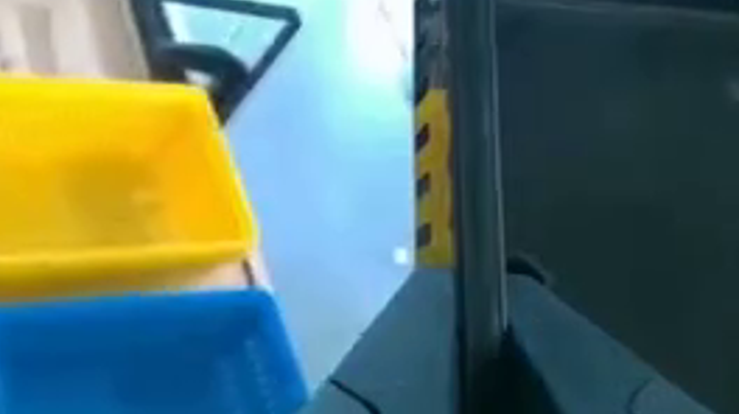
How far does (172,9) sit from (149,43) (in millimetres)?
49

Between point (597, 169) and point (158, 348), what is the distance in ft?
1.239

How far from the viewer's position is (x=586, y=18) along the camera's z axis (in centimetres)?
18.7

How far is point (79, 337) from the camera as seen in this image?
1.576ft

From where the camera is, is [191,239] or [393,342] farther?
[191,239]

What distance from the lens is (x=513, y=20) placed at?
182 mm

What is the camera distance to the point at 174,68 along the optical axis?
71.1 centimetres

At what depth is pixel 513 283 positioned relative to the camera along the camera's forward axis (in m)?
0.100

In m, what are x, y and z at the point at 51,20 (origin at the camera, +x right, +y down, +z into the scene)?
(-0.239, -0.141, 0.679)

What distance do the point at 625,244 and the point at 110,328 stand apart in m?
0.360

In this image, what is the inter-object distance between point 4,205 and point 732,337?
0.477m

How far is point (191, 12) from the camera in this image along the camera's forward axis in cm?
75.4

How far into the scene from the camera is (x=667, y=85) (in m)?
0.189

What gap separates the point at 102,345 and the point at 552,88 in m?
0.371

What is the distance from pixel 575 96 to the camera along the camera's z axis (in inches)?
7.18

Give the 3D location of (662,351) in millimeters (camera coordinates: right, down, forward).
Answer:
(56, 28, 177)

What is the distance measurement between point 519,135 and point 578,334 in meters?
0.096

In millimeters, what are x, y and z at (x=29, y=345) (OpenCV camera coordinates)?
(-173, 70, 471)

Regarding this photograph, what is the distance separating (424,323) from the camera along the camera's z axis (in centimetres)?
8.8
